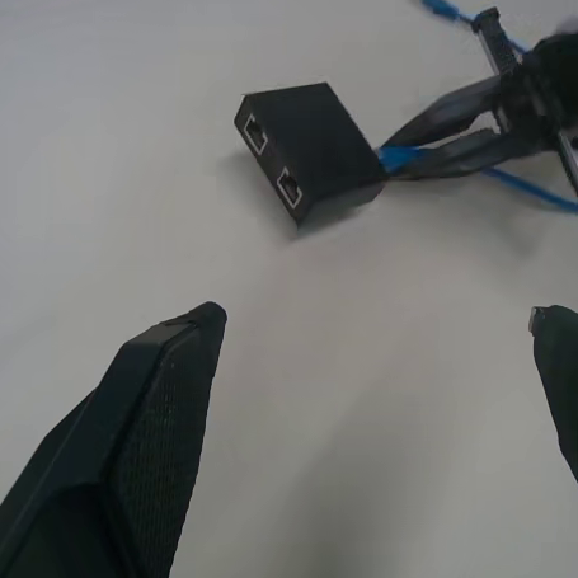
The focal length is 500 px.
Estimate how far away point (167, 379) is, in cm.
7.2
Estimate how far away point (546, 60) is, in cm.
20.9
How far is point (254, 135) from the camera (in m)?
0.210
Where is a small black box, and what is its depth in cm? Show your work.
Location: (319, 164)
Opposite edges: (276, 90), (347, 209)
Apparent span = sqrt((347 - 276)^2 + (209 - 90)^2) = 139 px
Physical span: about 6.0 cm
Distance = focal length * physical span / apparent span = 500 * 6.0 / 139 = 21.6 cm
